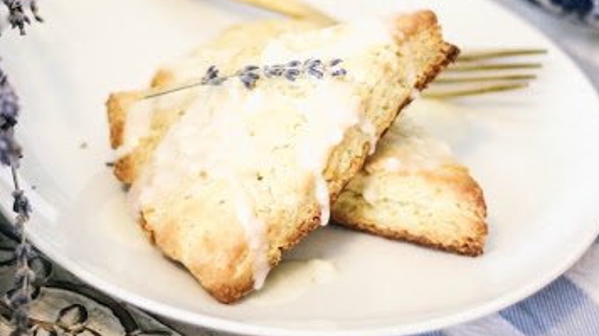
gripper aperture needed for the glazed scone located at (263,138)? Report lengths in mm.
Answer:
62
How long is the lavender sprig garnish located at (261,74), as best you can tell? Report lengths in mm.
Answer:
59
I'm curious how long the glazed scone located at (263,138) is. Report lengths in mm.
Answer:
103
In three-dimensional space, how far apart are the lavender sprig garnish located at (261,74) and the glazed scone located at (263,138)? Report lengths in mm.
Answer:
23
